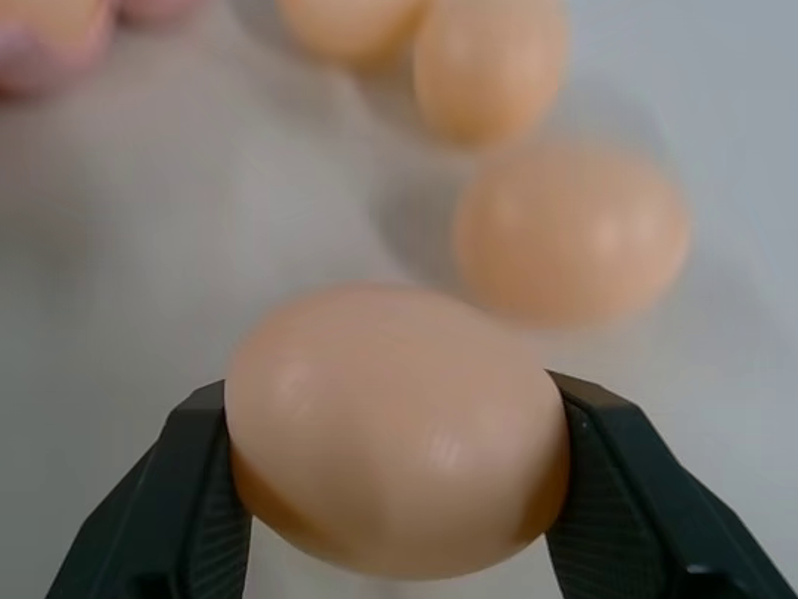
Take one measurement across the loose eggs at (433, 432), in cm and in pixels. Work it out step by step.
Actual size ≈ 4.4 cm
Edge pixels: (229, 432), (567, 432)
Apparent size = 567 - 229 = 338 px
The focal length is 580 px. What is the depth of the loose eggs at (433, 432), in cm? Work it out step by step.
Distance from the camera = focal length · actual size / apparent size = 580 · 4.4 / 338 = 7.6 cm
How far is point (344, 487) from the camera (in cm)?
7.0
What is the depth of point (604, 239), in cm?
11.6
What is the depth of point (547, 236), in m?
0.12
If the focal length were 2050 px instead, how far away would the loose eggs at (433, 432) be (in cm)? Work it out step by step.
Distance from the camera = focal length · actual size / apparent size = 2050 · 4.4 / 338 = 26.7 cm
